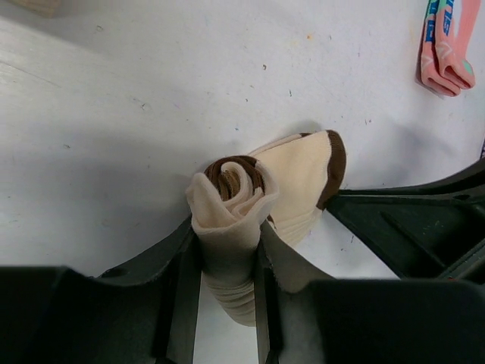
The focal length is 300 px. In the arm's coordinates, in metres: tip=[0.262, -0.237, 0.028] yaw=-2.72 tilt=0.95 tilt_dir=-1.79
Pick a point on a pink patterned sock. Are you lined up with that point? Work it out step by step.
Pink patterned sock: at (457, 14)
Spot straight below the gripper: (208, 211)
Gap right in the picture ≈ 0.257 m
Gap up in the picture ≈ 0.155 m
Picture right, in the arm's axes = (cos(yaw), sin(yaw)) = (cos(-2.72), sin(-2.72)) = (-0.912, -0.409)
Picture up, in the arm's axes = (-sin(yaw), cos(yaw)) = (0.409, -0.912)
Move = gap right * picture right + gap up * picture up = 0.257 * (-0.912, -0.409) + 0.155 * (0.409, -0.912) = (-0.171, -0.246) m
New position = tip + move = (0.262, -0.237) + (-0.171, -0.246) = (0.091, -0.483) m
Distance to move = sqrt((-0.171)^2 + (-0.246)^2) = 0.300 m
Lined up (within 0.02 m)? 0.300 >= 0.02, so no
